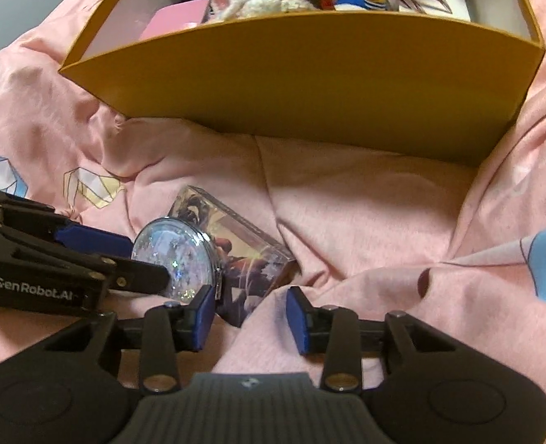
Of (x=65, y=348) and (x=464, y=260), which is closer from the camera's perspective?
(x=65, y=348)

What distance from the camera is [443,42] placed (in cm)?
9.0

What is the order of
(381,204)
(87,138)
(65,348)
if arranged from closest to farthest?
1. (65,348)
2. (381,204)
3. (87,138)

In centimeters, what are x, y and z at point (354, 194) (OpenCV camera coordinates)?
(4.9, -1.6, 18.2)

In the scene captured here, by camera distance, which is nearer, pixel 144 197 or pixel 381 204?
pixel 381 204

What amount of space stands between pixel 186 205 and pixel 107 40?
0.567 feet

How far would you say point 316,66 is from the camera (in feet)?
0.434

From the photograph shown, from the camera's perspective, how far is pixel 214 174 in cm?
21.6

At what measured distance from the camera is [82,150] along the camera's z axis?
25.5 cm

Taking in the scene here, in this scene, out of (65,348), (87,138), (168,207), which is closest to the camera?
(65,348)

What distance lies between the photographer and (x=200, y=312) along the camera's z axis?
10.3cm

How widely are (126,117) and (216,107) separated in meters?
0.120

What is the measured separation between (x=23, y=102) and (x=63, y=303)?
22.4 cm

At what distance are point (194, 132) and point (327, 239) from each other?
0.424ft

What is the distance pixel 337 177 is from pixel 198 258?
99 mm

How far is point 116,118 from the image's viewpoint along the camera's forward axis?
0.261 meters

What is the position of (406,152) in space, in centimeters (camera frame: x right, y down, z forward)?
(8.7, -4.5, 18.4)

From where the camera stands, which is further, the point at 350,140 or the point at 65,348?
the point at 350,140

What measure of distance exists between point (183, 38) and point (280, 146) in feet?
0.351

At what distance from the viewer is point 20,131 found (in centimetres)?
19.9

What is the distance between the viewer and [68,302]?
0.101m

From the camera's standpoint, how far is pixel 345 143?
0.201 metres

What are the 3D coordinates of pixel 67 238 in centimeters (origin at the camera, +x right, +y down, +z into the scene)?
(-13.0, 1.1, 16.6)
